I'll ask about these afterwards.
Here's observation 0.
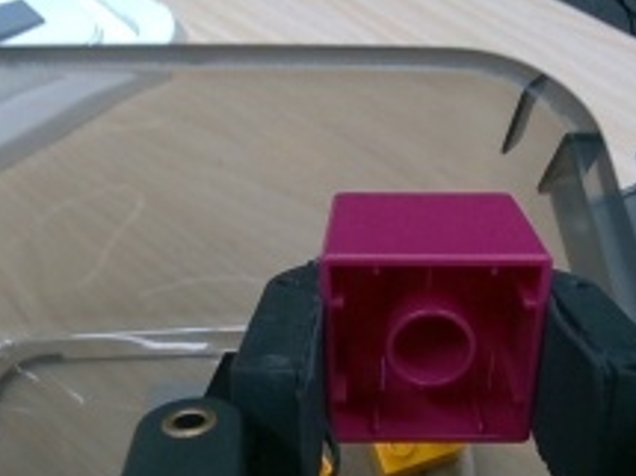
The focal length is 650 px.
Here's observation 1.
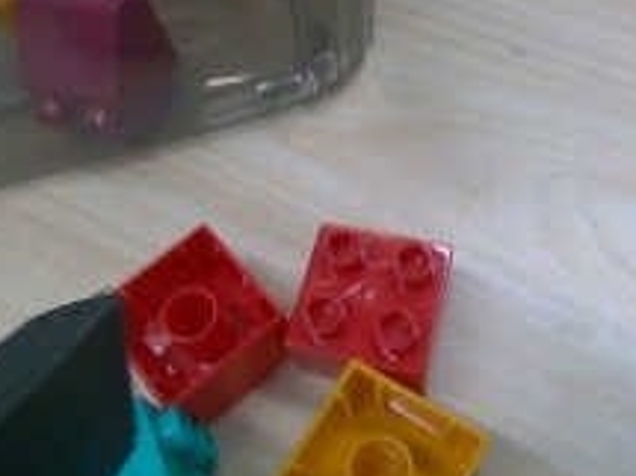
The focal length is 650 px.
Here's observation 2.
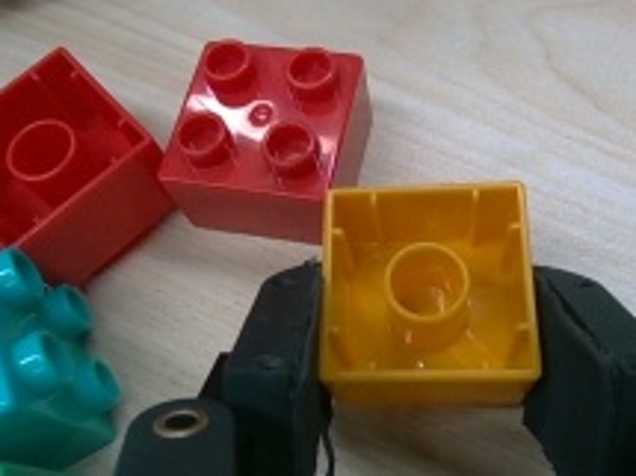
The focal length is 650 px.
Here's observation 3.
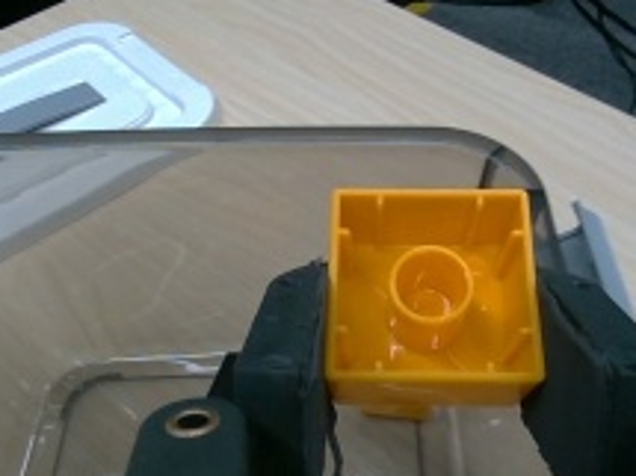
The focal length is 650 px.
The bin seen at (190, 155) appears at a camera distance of twenty-five centimetres.
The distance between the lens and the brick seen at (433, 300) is ten centimetres.
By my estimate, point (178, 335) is thirty-two centimetres from the camera.
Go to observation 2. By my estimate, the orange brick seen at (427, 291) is nine centimetres from the camera.
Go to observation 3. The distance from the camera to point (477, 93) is forty-six centimetres.
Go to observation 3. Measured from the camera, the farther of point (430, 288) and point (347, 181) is point (347, 181).
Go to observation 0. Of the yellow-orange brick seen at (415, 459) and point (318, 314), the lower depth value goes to point (318, 314).
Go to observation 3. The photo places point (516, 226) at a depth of ten centimetres.
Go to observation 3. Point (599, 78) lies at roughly one hundred fifty-one centimetres from the camera.
